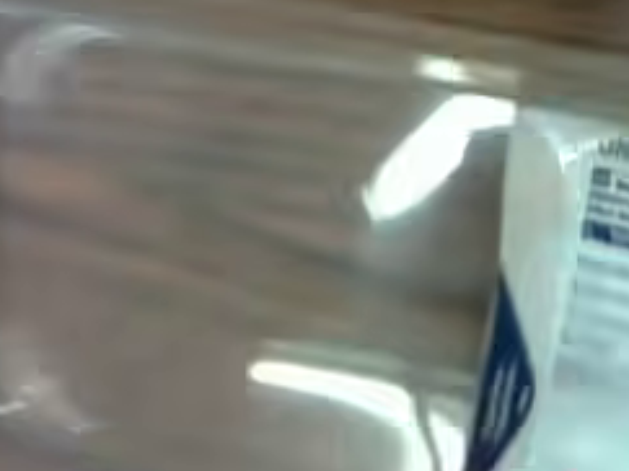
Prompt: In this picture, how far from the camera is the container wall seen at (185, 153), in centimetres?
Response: 20.1cm from the camera.

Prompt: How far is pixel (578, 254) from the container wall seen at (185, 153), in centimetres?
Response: approx 9.8cm

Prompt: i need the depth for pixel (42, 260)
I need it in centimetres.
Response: Roughly 22.1cm.

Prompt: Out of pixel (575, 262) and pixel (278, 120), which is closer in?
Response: Pixel (575, 262) is closer.

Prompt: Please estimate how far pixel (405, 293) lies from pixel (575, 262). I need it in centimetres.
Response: About 5.7cm.

